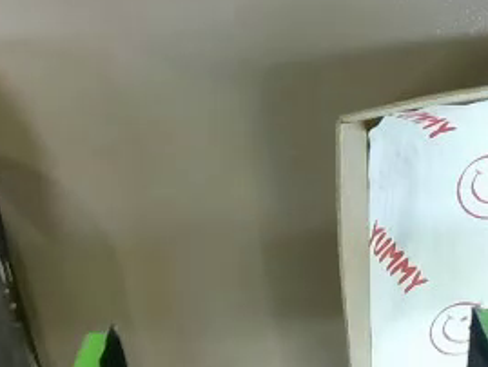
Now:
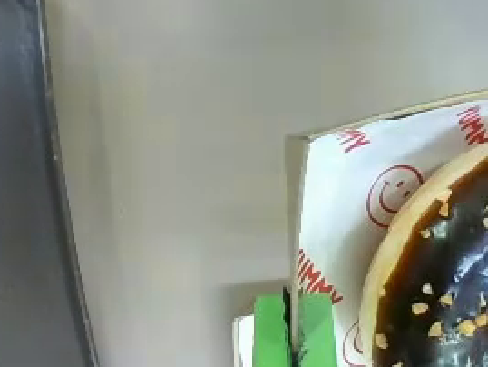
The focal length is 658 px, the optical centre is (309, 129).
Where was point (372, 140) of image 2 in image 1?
moved
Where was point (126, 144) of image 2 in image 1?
out of view
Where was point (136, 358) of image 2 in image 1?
out of view
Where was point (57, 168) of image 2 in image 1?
out of view
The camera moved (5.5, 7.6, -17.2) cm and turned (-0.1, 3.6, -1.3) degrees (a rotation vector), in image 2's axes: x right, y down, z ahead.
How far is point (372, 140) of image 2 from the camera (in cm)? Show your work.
Same point in image 1: it moved, so can't triangulate
Depth ~ 15.9 cm
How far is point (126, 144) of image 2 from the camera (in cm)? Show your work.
Same point in image 1: out of view, so can't triangulate
Depth ~ 36.1 cm
